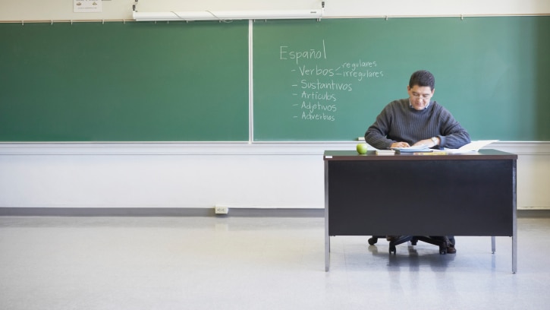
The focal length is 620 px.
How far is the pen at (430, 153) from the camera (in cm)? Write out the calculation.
Edges: (413, 154), (446, 153)
Actual size parallel to the image plane ≈ 23.1 cm
Size in pixels = √((446 − 413)² + (154 − 153)²) = 33 px
Distance = focal length × actual size / size in pixels = 620 × 23.1 / 33 = 434.0 cm
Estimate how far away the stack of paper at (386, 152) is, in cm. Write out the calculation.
Edges: (375, 152), (395, 152)
Actual size parallel to the image plane ≈ 13.7 cm
Size in pixels = 395 − 375 = 20 px
Distance = focal length × actual size / size in pixels = 620 × 13.7 / 20 = 424.7 cm
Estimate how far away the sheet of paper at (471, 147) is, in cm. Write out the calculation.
Edges: (445, 148), (495, 142)
Actual size parallel to the image plane ≈ 36.2 cm
Size in pixels = √((495 − 445)² + (148 − 142)²) = 50 px
Distance = focal length × actual size / size in pixels = 620 × 36.2 / 50 = 448.9 cm
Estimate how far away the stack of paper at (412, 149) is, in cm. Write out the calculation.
Edges: (391, 149), (430, 148)
Actual size parallel to the image plane ≈ 27.8 cm
Size in pixels = √((430 − 391)² + (149 − 148)²) = 39 px
Distance = focal length × actual size / size in pixels = 620 × 27.8 / 39 = 441.9 cm
